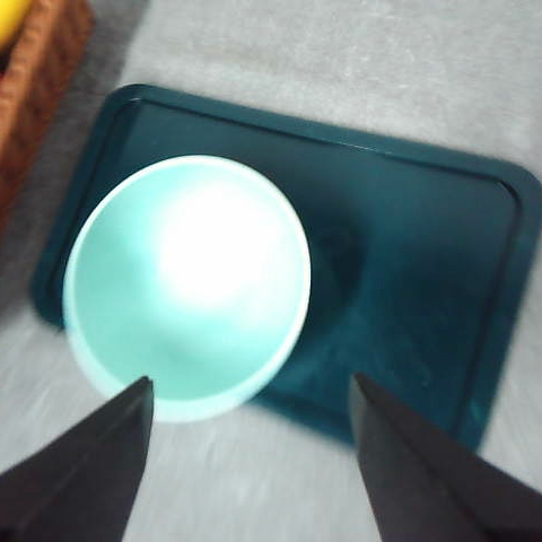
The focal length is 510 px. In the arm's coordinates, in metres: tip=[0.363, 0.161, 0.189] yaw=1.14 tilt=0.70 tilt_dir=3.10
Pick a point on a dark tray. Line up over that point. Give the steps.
Dark tray: pixel (422, 232)
Spot straight below the gripper: (338, 403)
Gap right in the picture ≈ 0.048 m
Gap up in the picture ≈ 0.088 m
Picture right, in the arm's axes = (cos(yaw), sin(yaw)) = (cos(1.14), sin(1.14)) = (0.418, 0.909)
Picture up, in the arm's axes = (-sin(yaw), cos(yaw)) = (-0.909, 0.418)
Move = gap right × picture right + gap up × picture up = 0.048 × (0.418, 0.909) + 0.088 × (-0.909, 0.418) = (-0.060, 0.080) m
Goal = tip + move = (0.363, 0.161) + (-0.060, 0.080) = (0.303, 0.241) m
Length of the move = √((-0.060)² + 0.080²) = 0.100 m
Lined up before the move (within 0.02 m)? 0.100 ≥ 0.02, so no
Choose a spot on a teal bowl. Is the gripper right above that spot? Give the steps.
Teal bowl: pixel (189, 273)
Spot straight below the gripper: (338, 403)
Gap right in the picture ≈ -0.083 m
Gap up in the picture ≈ 0.072 m
Picture right, in the arm's axes = (cos(yaw), sin(yaw)) = (cos(1.14), sin(1.14)) = (0.418, 0.909)
Picture up, in the arm's axes = (-sin(yaw), cos(yaw)) = (-0.909, 0.418)
Move = gap right × picture right + gap up × picture up = -0.083 × (0.418, 0.909) + 0.072 × (-0.909, 0.418) = (-0.100, -0.045) m
Goal = tip + move = (0.363, 0.161) + (-0.100, -0.045) = (0.263, 0.116) m
Length of the move = √((-0.100)² + (-0.045)²) = 0.110 m
Lined up (within 0.02 m)? 0.110 ≥ 0.02, so no
